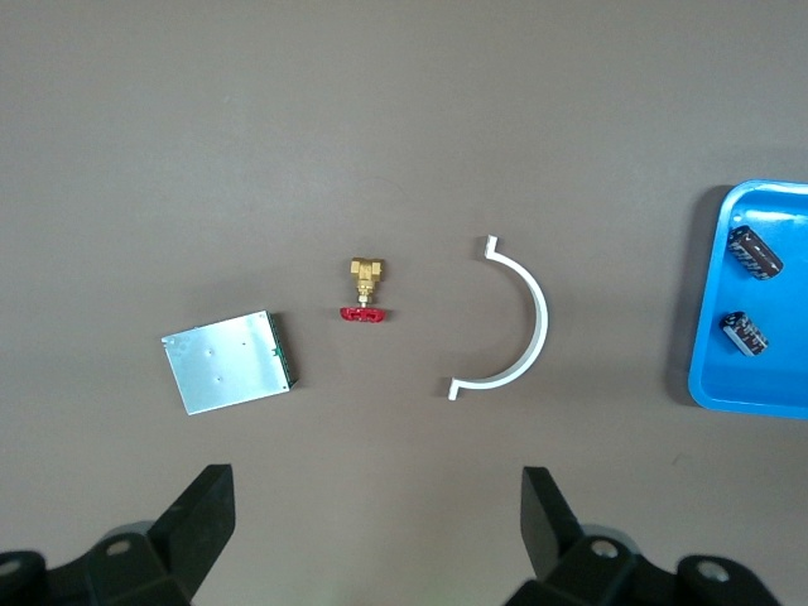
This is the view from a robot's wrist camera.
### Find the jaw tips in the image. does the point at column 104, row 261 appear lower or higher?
The point at column 104, row 261 is higher in the image.

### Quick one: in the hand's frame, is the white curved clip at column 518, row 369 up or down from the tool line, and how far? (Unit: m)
It's 0.044 m down in the gripper's frame.

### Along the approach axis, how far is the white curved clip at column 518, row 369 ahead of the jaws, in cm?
Estimated 40.4 cm.

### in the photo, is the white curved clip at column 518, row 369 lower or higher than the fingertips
The white curved clip at column 518, row 369 is higher in the photo.

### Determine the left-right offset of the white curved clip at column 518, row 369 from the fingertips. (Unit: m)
0.138 m right, more or less.

